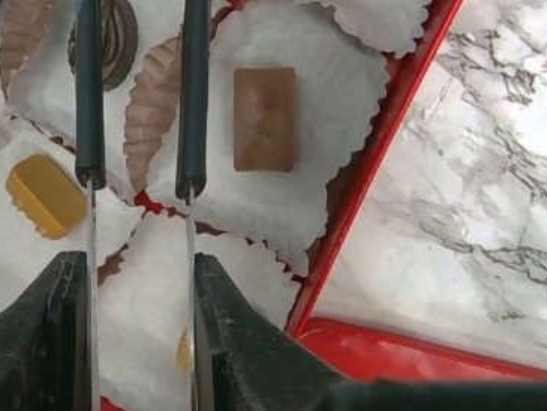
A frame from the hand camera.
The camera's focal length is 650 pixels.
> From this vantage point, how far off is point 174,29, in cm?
It's 22.8 cm away.
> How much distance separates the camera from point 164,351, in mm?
Roughly 261 mm.
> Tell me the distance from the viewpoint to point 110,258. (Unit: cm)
Approximately 23.7 cm.
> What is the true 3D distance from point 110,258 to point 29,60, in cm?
Estimated: 8.0 cm.
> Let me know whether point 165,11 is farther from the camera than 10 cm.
yes
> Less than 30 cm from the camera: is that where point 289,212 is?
yes
